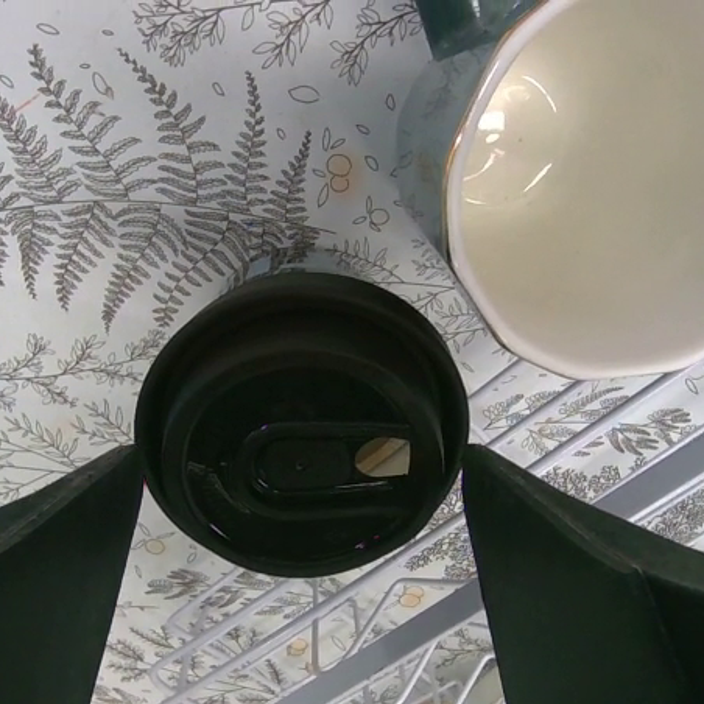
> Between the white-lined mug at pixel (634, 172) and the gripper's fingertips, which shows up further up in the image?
The white-lined mug at pixel (634, 172).
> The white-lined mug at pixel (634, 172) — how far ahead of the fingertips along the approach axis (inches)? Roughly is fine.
About 3 inches.
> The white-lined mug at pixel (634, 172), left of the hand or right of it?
Right.
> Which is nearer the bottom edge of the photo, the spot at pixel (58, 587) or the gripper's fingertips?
The spot at pixel (58, 587).
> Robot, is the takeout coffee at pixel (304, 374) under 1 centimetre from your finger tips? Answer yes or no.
No.
